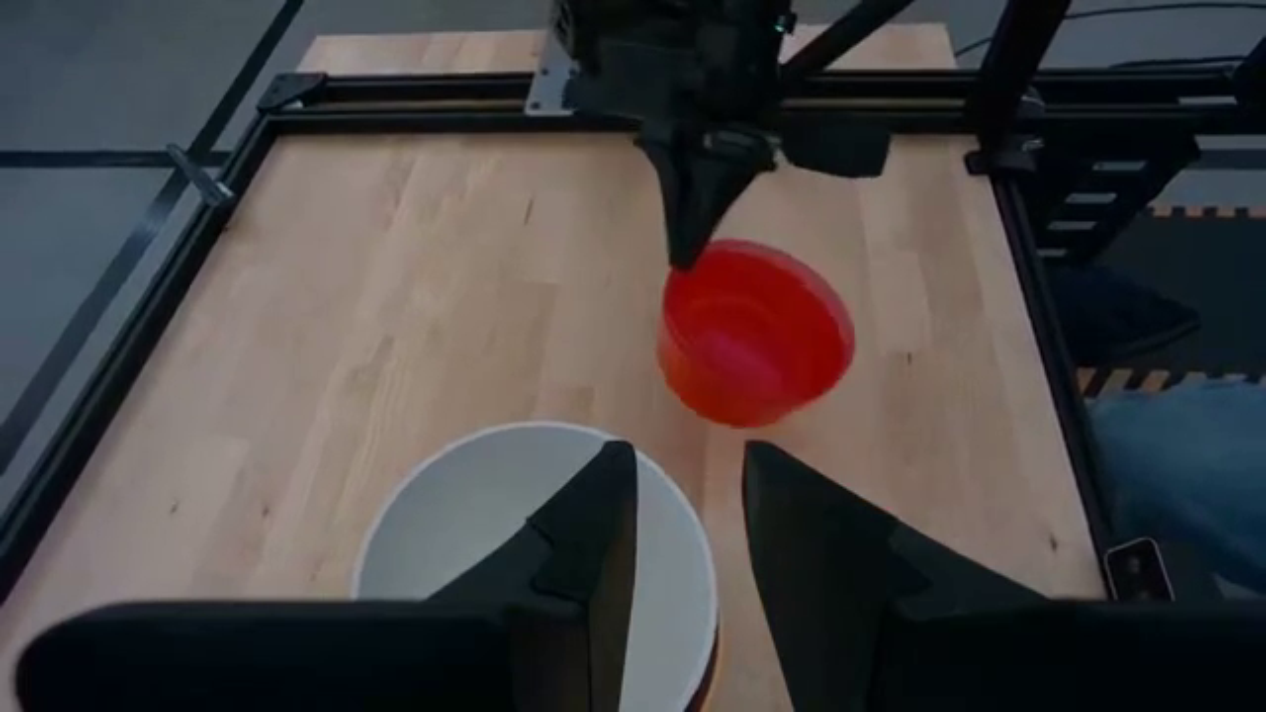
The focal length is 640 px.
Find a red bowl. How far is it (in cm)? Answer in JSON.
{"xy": [754, 349], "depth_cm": 40.9}
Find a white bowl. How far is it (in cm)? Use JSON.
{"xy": [459, 507], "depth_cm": 30.9}
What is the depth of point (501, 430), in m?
0.307
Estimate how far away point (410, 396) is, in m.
0.501
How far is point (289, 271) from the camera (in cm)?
58.0
